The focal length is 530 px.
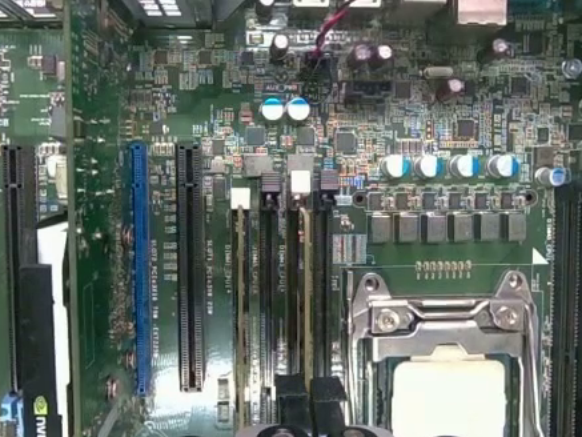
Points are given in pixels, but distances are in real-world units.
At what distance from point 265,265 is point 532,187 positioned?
0.351 ft

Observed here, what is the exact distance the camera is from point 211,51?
0.629 feet

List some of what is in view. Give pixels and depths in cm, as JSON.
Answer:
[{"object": "end clips", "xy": [300, 183], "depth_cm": 17.9}, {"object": "processor socket", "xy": [450, 376], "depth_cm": 20.2}]

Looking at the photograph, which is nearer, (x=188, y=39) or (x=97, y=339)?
(x=97, y=339)

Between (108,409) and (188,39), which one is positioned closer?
(108,409)

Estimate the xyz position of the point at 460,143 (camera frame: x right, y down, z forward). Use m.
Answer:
(0.064, -0.029, 0.202)

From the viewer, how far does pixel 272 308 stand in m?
0.199

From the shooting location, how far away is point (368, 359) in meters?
0.202

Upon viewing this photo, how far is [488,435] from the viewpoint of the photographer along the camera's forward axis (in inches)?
8.07

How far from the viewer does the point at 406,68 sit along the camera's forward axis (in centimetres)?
19.8

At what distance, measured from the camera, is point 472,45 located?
198mm

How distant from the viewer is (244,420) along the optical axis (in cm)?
19.9

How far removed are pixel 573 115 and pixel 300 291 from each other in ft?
0.411

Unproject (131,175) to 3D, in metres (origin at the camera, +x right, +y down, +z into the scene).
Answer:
(-0.056, -0.015, 0.182)

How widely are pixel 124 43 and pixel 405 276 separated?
0.432 feet

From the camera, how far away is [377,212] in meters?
0.201
